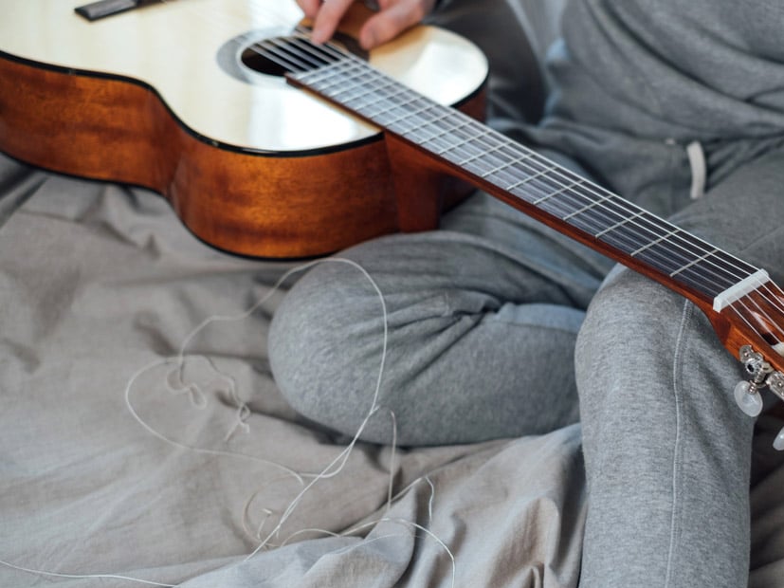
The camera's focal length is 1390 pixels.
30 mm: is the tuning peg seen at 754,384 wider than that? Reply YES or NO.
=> NO.
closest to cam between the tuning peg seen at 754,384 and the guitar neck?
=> The tuning peg.
